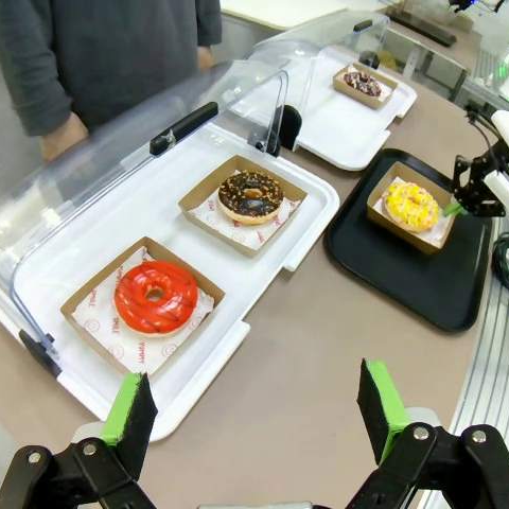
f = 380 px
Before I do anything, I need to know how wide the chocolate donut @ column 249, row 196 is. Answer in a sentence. A gripper closing on the chocolate donut @ column 249, row 196 needs an opening of about 0.09 m.
